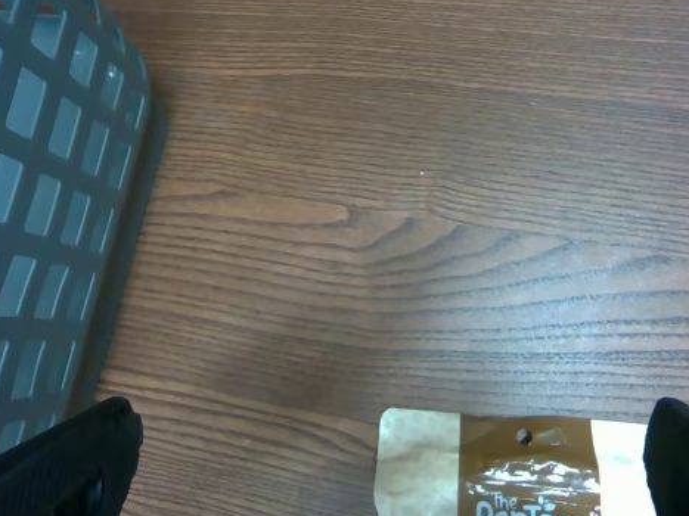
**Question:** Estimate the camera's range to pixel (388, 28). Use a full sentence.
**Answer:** The depth of pixel (388, 28) is 0.312 m.

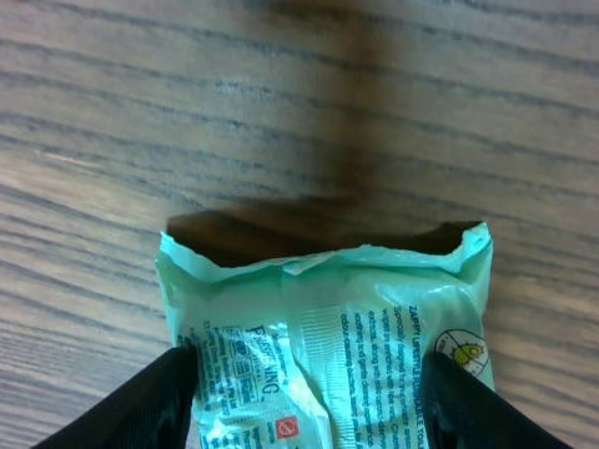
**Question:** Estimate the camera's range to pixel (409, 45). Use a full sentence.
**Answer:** The depth of pixel (409, 45) is 0.081 m.

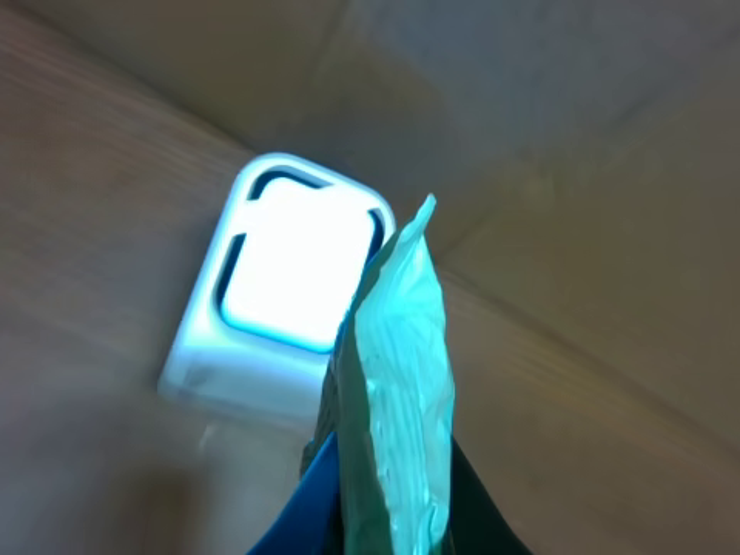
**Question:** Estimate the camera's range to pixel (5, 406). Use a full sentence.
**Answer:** The depth of pixel (5, 406) is 0.239 m.

